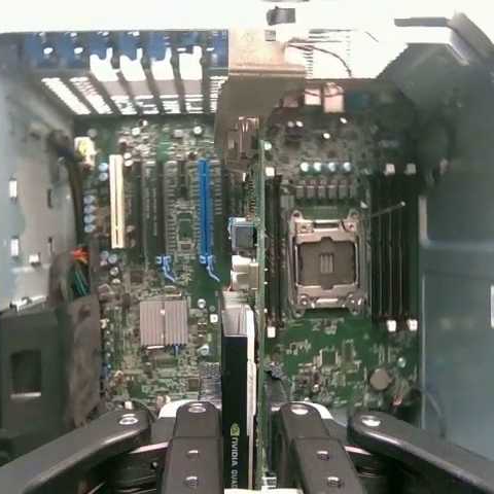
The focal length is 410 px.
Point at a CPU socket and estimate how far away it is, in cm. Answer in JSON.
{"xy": [326, 247], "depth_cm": 38.9}
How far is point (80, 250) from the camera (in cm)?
35.7
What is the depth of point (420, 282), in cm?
39.2
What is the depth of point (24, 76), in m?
0.281
